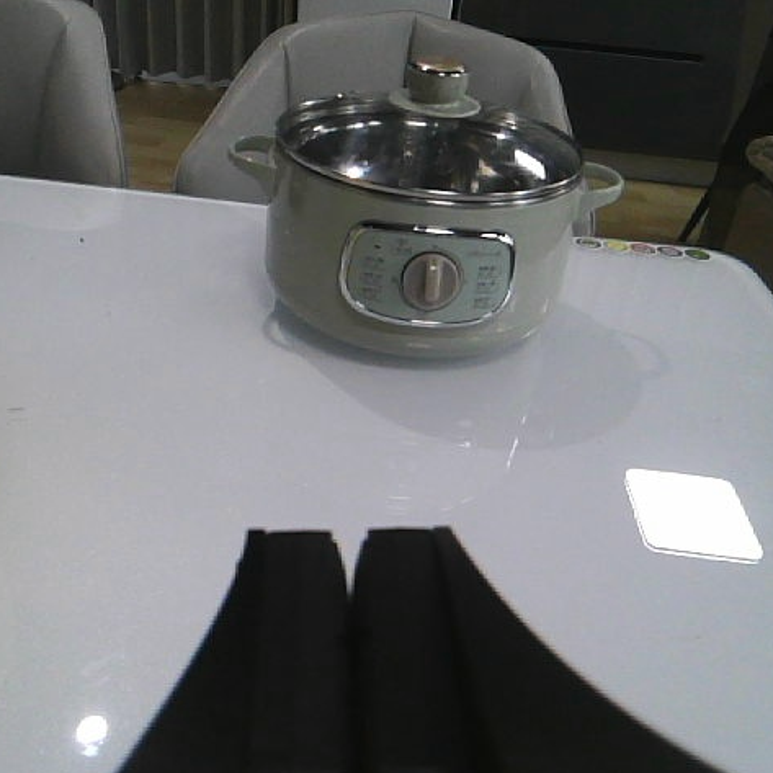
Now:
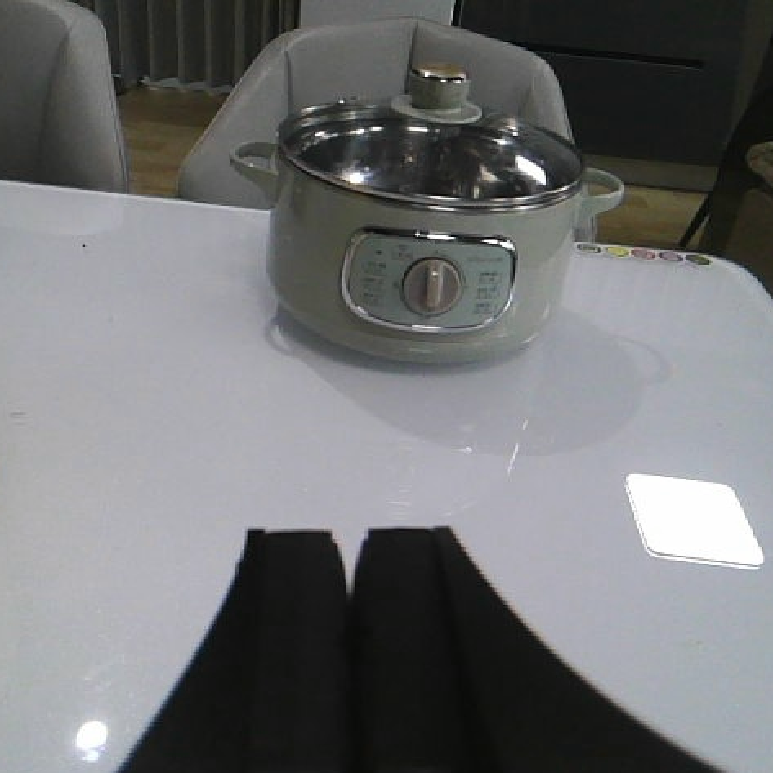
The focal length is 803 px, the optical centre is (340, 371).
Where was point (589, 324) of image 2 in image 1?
[588, 319]
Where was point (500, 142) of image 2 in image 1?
[499, 137]
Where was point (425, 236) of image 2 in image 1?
[424, 230]
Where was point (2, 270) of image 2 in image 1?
[0, 265]
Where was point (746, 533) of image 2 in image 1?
[744, 528]
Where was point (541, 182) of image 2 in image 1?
[540, 176]
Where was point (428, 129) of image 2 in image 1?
[427, 123]
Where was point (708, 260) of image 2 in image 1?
[707, 255]
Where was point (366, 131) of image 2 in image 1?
[365, 125]
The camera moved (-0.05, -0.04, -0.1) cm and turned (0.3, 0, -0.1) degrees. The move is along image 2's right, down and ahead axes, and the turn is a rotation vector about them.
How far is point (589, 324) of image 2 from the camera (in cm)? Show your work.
Match in image 1: (588, 319)
Lens distortion: small
Corrected for the turn = (588, 319) rotated by (-0.3, 0, 0.1) degrees = (588, 324)
Shift in x = 588 - 589 = -1 px, too small to triangulate
Depth ≈ 71.0 cm
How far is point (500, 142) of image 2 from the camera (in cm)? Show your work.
Match in image 1: (499, 137)
Lens distortion: small
Corrected for the turn = (499, 137) rotated by (-0.3, 0, 0.1) degrees = (499, 142)
Shift in x = 499 - 500 = -1 px, too small to triangulate
Depth ≈ 61.3 cm
